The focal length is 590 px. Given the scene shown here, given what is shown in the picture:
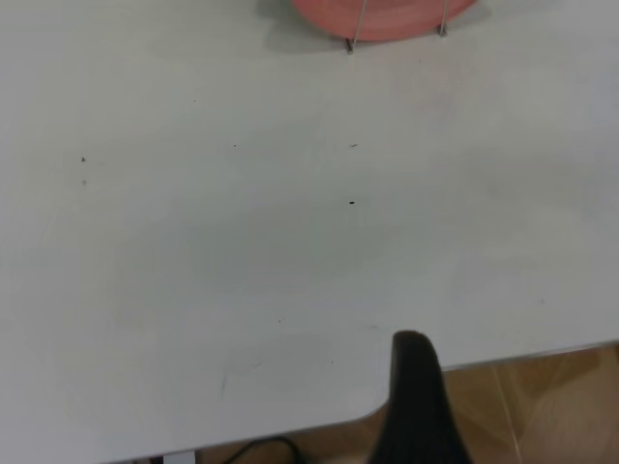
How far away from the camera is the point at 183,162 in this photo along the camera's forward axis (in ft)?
1.56

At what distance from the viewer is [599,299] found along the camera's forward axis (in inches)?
17.17

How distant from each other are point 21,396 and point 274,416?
17.1 cm

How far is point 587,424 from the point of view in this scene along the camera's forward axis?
3.536ft

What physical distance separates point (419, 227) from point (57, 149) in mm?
293

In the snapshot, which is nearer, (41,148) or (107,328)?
(107,328)

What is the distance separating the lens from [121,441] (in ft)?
1.30

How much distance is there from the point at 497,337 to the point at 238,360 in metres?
0.18

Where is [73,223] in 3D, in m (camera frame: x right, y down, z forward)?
(-0.184, -0.012, 0.453)

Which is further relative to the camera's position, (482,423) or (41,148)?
(482,423)

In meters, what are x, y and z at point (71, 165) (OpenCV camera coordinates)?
(-0.193, -0.058, 0.472)

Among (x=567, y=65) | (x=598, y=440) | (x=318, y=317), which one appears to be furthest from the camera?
(x=598, y=440)

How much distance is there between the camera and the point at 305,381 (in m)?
0.41

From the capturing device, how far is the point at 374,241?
0.45 meters

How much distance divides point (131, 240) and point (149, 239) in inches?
0.54

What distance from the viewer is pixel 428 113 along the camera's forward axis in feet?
1.62

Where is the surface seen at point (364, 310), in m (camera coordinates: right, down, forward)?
(0.035, 0.052, 0.430)

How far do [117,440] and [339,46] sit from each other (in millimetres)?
361

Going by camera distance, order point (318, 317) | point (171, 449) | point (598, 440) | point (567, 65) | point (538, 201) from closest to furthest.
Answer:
point (171, 449) < point (318, 317) < point (538, 201) < point (567, 65) < point (598, 440)

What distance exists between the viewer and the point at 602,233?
17.96 inches

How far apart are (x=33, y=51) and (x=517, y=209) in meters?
0.42

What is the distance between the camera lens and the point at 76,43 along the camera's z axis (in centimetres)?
51.7

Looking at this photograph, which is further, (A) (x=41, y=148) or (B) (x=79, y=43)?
(B) (x=79, y=43)
